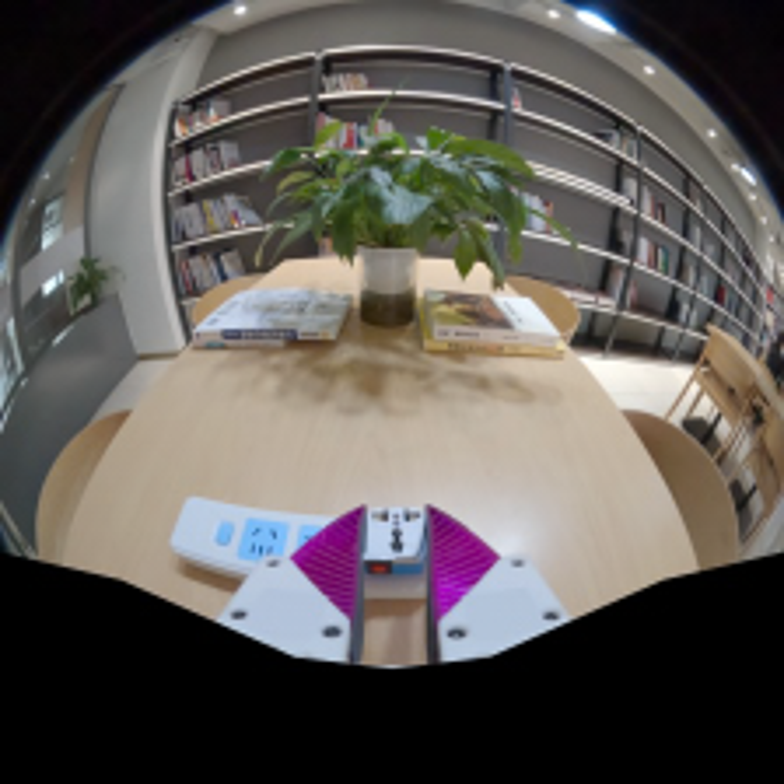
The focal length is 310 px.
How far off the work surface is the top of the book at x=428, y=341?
0.8in
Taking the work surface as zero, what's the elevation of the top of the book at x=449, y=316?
1.7in
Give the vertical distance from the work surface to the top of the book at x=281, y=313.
1.4in
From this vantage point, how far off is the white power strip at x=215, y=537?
6.7in
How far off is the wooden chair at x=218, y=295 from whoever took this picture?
29.2in
